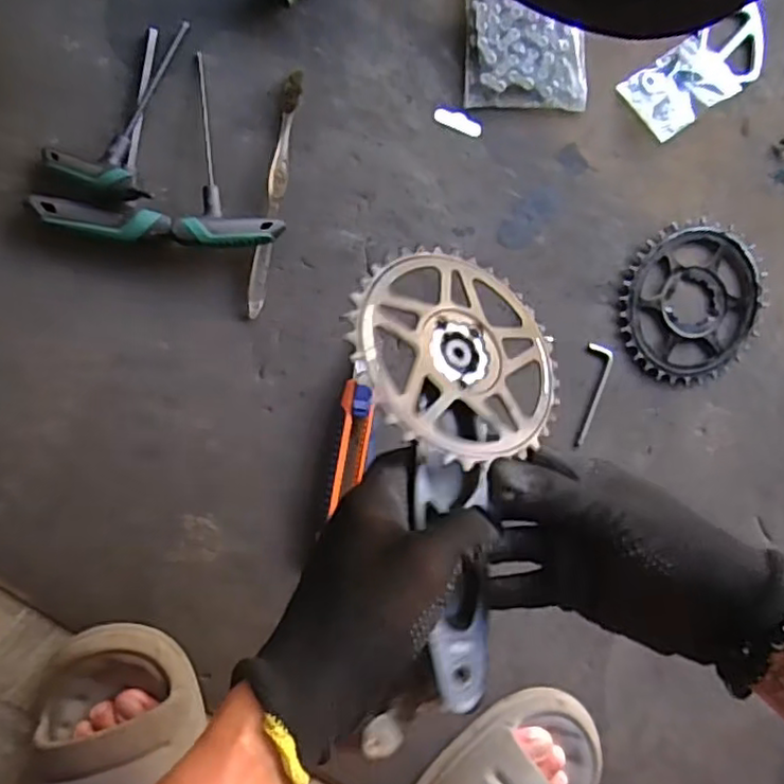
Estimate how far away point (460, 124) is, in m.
0.535
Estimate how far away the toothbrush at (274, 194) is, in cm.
51.3
